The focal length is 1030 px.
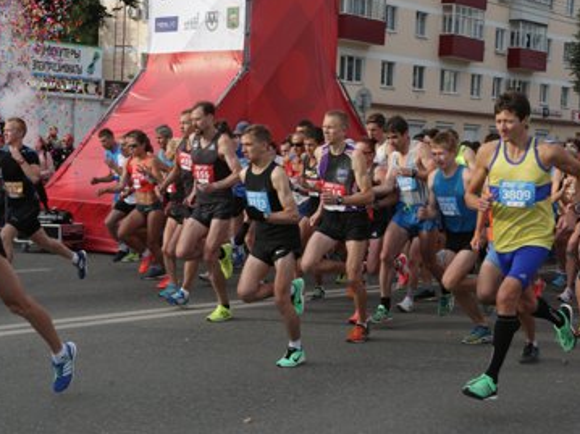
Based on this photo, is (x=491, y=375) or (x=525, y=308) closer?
(x=491, y=375)

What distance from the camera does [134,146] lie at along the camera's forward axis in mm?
12425

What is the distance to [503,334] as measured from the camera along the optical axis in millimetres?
6620

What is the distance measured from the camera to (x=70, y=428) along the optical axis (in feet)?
18.4

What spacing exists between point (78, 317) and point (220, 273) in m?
1.40

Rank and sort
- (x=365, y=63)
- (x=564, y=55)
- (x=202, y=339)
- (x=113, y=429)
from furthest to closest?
(x=564, y=55) → (x=365, y=63) → (x=202, y=339) → (x=113, y=429)

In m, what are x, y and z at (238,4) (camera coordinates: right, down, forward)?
(-0.84, -3.45, 16.64)

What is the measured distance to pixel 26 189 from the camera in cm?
1073

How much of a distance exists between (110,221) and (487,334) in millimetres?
5976

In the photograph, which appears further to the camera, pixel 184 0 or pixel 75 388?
pixel 184 0

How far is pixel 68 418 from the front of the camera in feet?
19.1

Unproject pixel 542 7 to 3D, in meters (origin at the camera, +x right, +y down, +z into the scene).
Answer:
(13.93, -11.64, 57.91)

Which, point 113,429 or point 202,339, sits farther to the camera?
point 202,339

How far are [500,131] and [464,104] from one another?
46.9m

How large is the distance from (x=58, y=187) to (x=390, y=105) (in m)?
33.3

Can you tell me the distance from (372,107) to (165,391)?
41.1 metres

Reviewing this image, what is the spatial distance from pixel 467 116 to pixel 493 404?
47.7 metres

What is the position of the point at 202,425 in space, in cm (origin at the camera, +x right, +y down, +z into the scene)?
(-50, 119, 584)

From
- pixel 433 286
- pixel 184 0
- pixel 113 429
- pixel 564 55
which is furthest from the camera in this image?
pixel 564 55

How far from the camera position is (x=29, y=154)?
11.7 m

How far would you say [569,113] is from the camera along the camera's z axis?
61.9m

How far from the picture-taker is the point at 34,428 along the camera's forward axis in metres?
5.57

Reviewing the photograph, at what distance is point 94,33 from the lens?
3871 centimetres
